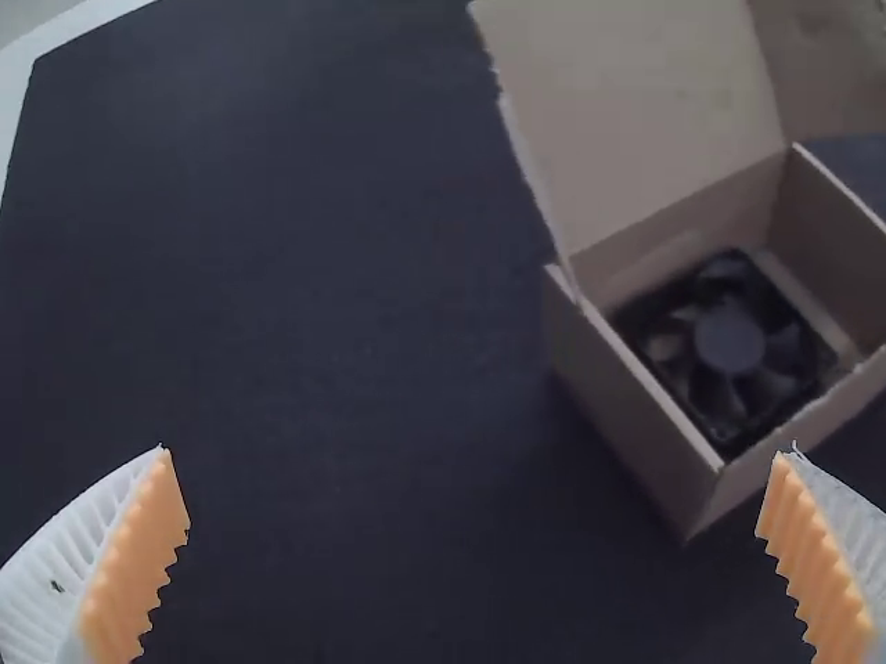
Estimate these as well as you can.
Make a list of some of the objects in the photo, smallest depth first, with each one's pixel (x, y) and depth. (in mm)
1. open cardboard box: [651, 139]; 361 mm
2. black cooling fan: [735, 356]; 380 mm

